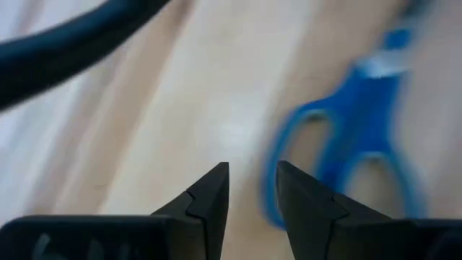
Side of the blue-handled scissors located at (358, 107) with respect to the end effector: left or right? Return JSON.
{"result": "right"}
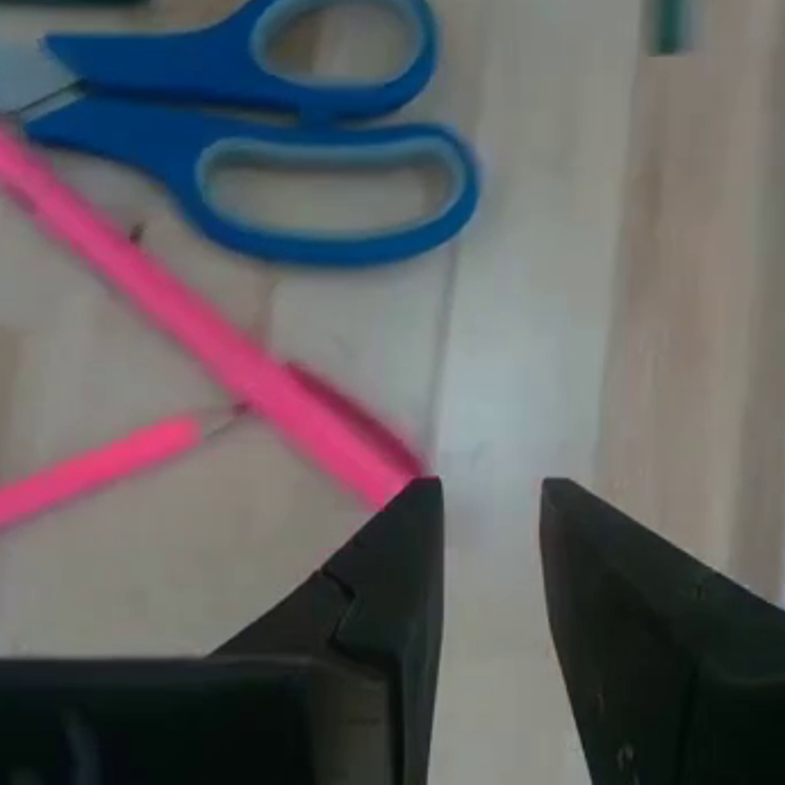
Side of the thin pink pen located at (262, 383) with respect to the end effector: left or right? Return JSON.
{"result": "left"}
